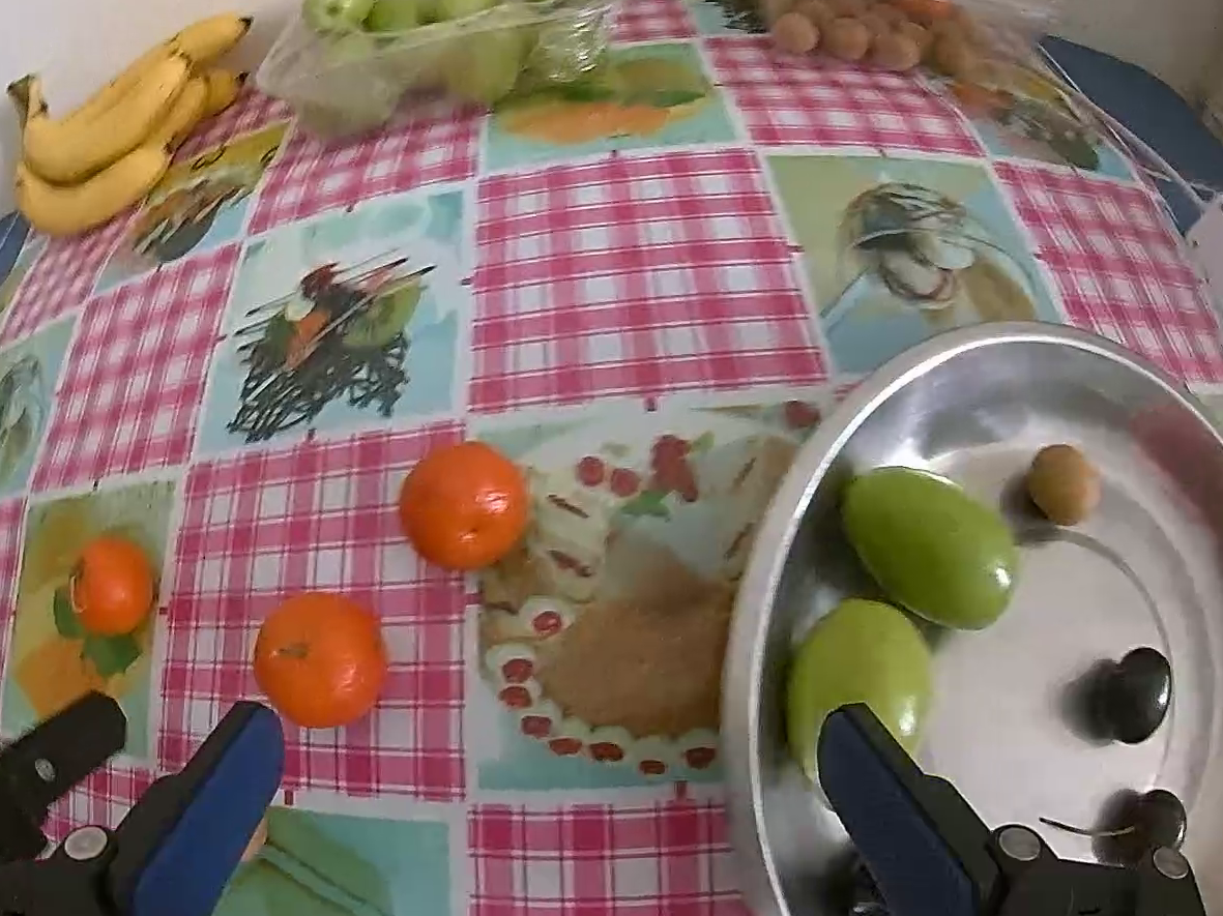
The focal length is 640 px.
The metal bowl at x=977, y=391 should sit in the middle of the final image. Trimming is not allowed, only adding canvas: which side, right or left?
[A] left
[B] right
[B] right

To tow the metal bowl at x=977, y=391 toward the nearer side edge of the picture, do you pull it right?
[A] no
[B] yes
[B] yes

